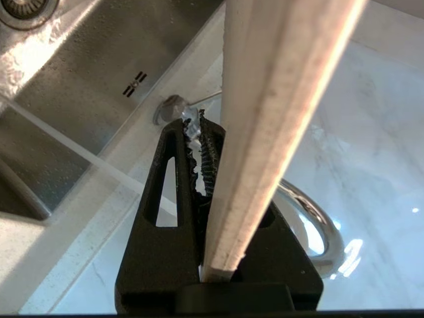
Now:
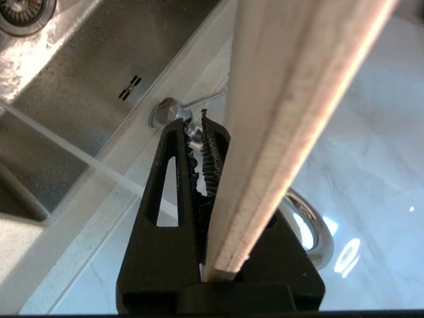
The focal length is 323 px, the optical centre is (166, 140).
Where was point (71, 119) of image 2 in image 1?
[74, 116]
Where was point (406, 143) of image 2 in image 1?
[419, 144]
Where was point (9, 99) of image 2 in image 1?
[10, 94]
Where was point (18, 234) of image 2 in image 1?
[18, 234]
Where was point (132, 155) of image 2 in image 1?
[136, 153]
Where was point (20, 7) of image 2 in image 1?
[22, 0]
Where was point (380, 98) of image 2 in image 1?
[393, 98]
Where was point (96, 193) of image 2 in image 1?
[98, 192]
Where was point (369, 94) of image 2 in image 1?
[381, 94]
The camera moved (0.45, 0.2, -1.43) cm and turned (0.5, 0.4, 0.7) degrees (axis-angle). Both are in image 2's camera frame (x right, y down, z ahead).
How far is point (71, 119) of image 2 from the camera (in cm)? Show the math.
Match in image 1: (74, 116)
Lens distortion: small
With the camera's turn undone = (74, 116) rotated by (-0.5, -0.4, -0.7) degrees = (71, 120)
Parallax in y = 120 - 119 = 1 px, too small to triangulate
Estimated depth: about 53.9 cm
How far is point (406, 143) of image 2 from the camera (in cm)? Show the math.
Match in image 1: (419, 144)
Lens distortion: small
With the camera's turn undone = (419, 144) rotated by (-0.5, -0.4, -0.7) degrees = (415, 144)
Parallax in x = 415 - 406 = 9 px, too small to triangulate
Estimated depth: about 52.6 cm
